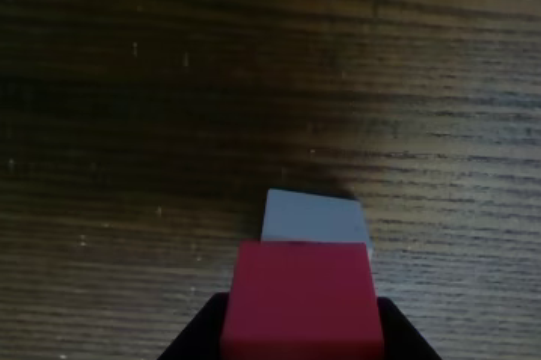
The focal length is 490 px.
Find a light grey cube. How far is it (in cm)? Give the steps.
Pixel: (315, 217)
Edge pixels: (264, 213), (367, 228)
Size in pixels = √((367 − 264)² + (228 − 213)²) = 104 px
Physical size ≈ 2.6 cm
Depth = focal length × physical size ÷ size in pixels = 490 × 2.6 ÷ 104 = 12.2 cm
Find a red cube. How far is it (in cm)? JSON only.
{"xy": [302, 333], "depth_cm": 7.7}
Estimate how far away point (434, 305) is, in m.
0.15
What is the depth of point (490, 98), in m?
0.13
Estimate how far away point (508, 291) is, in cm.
14.5
